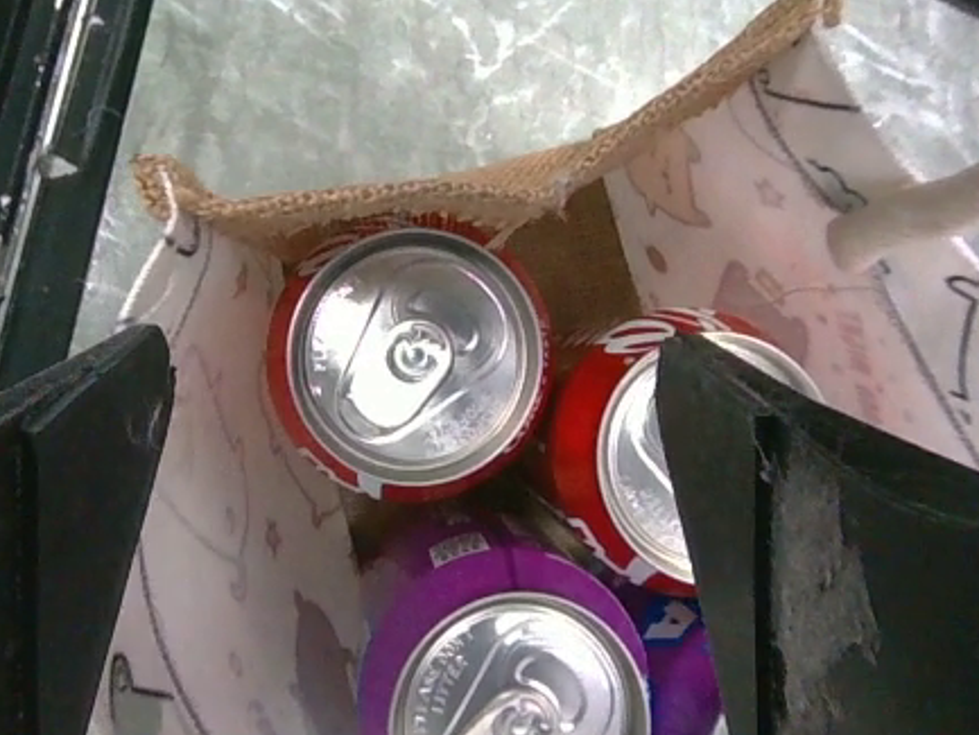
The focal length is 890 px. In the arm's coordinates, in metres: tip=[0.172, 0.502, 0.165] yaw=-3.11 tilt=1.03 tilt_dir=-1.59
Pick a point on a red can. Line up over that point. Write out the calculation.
Red can: pixel (408, 329)
Where the gripper would land: (415, 345)
Error right in the picture ≈ -0.002 m
Error up in the picture ≈ 0.004 m
Picture right, in the arm's axes = (cos(yaw), sin(yaw)) = (cos(-3.11), sin(-3.11)) = (-1.000, -0.032)
Picture up, in the arm's axes = (-sin(yaw), cos(yaw)) = (0.032, -1.000)
Move = error right × picture right + error up × picture up = -0.002 × (-1.000, -0.032) + 0.004 × (0.032, -1.000) = (0.002, -0.004) m
New position = tip + move = (0.172, 0.502) + (0.002, -0.004) = (0.174, 0.498) m
Length of the move = √(0.002² + (-0.004)²) = 0.004 m
Already lined up (within 0.02 m)? 0.004 < 0.02, so yes
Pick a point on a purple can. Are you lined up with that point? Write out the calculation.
Purple can: pixel (503, 675)
Where the gripper would land: (415, 345)
Error right in the picture ≈ 0.018 m
Error up in the picture ≈ -0.067 m
Picture right, in the arm's axes = (cos(yaw), sin(yaw)) = (cos(-3.11), sin(-3.11)) = (-1.000, -0.032)
Picture up, in the arm's axes = (-sin(yaw), cos(yaw)) = (0.032, -1.000)
Move = error right × picture right + error up × picture up = 0.018 × (-1.000, -0.032) + (-0.067) × (0.032, -1.000) = (-0.020, 0.066) m
New position = tip + move = (0.172, 0.502) + (-0.020, 0.066) = (0.152, 0.568) m
Length of the move = √((-0.020)² + 0.066²) = 0.069 m
Lined up (within 0.02 m)? 0.069 ≥ 0.02, so no
